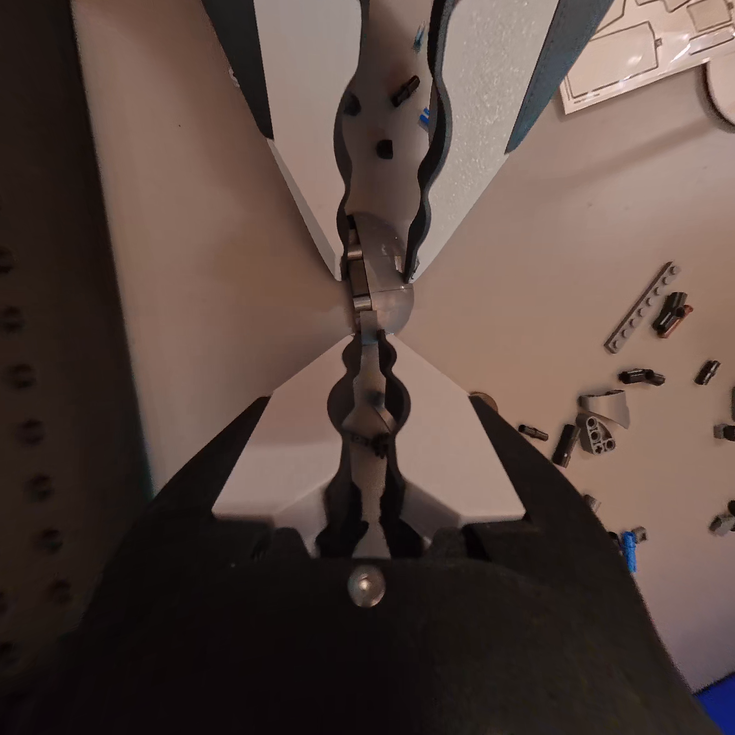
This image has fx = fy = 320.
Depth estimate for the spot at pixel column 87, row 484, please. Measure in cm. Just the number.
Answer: 13.0
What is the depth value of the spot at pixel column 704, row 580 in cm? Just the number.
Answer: 20.4
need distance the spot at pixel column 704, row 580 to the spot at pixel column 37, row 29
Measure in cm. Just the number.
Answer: 44.6
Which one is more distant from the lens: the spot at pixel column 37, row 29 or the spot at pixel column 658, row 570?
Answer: spot at pixel column 658, row 570
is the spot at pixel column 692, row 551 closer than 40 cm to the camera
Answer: Yes.
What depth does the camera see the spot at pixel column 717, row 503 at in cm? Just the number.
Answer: 20.2
